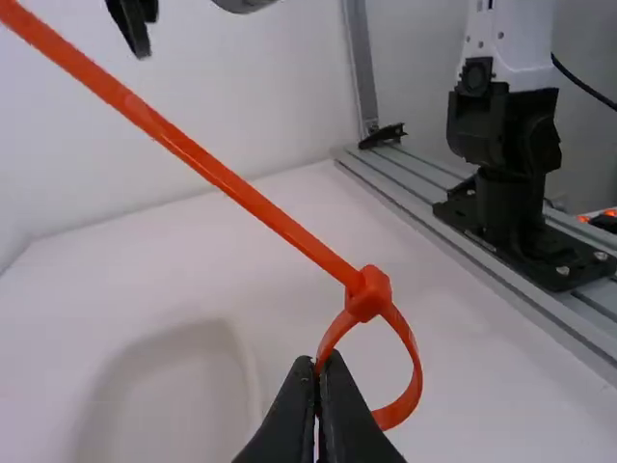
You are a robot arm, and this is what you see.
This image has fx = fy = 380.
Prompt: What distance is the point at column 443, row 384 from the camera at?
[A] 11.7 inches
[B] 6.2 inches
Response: A

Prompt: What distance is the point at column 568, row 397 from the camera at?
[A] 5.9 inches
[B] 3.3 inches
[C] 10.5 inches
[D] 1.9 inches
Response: C

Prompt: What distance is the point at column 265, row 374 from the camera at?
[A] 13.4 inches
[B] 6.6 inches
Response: A

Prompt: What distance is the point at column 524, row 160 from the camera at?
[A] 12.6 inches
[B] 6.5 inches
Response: A

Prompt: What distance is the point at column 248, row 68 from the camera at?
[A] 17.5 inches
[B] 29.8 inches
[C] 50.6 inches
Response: B

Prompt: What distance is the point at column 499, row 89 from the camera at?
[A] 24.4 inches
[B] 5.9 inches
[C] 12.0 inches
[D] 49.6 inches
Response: C

